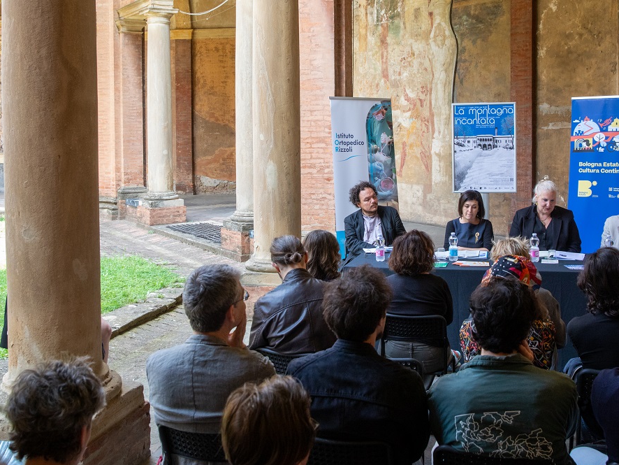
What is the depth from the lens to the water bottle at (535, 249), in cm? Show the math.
Edges: (534, 232), (534, 262)
True span across the line of sight ≈ 23.2 cm
Span in the image = 262 − 232 = 30 px
Focal length ≈ 780 px
Distance = focal length × true span / span in the image = 780 × 23.2 / 30 = 603.2 cm
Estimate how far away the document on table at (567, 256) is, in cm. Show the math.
Edges: (554, 254), (584, 257)
True span across the line of sight ≈ 23.9 cm
Span in the image = √((584 − 554)² + (257 − 254)²) = 30 px
Distance = focal length × true span / span in the image = 780 × 23.9 / 30 = 621.4 cm
